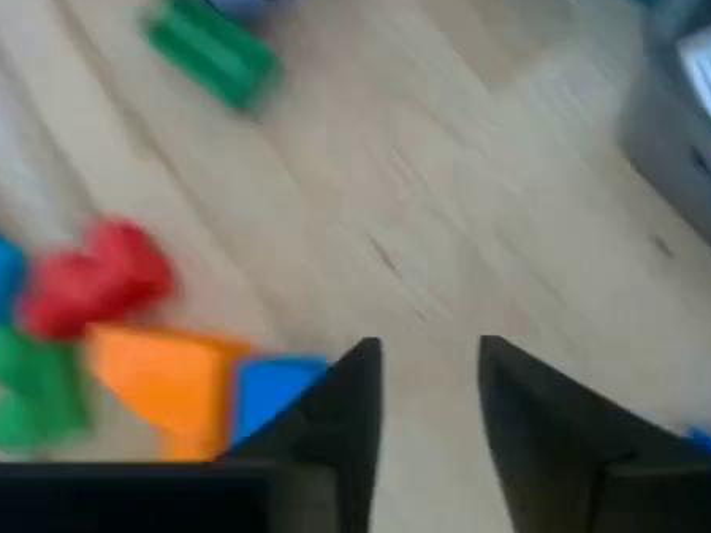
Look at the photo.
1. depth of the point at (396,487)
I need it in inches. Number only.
8.5
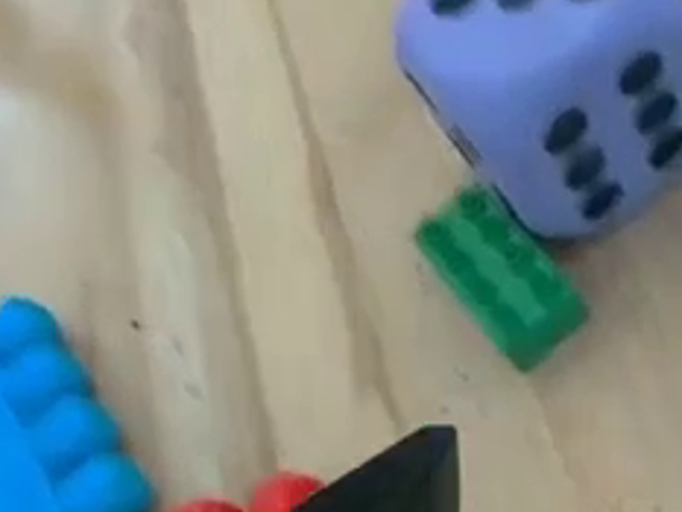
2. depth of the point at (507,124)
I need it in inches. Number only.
10.9
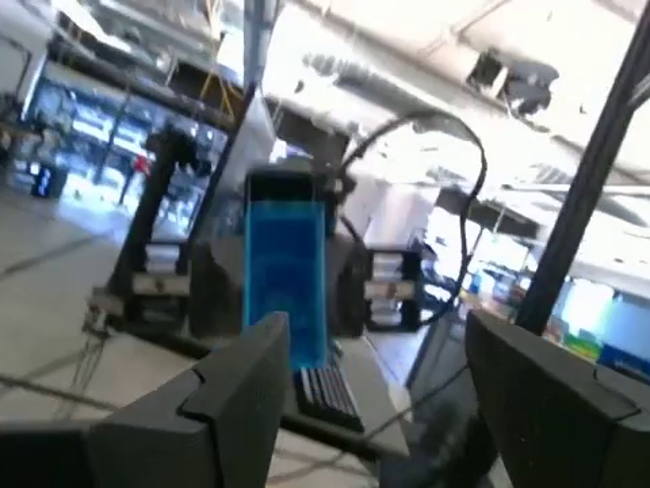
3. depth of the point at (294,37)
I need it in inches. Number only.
158.9
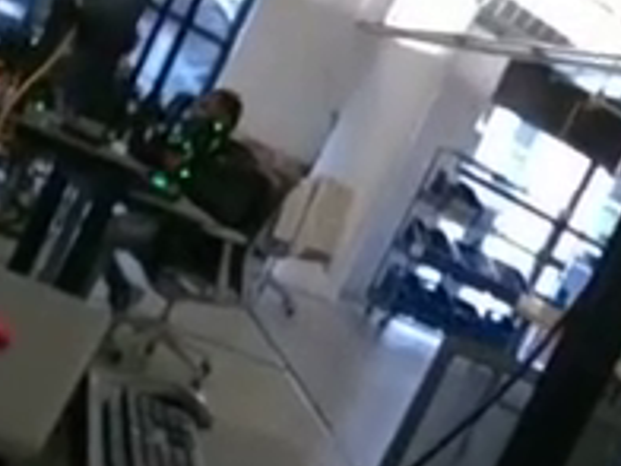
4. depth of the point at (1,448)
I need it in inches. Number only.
37.1
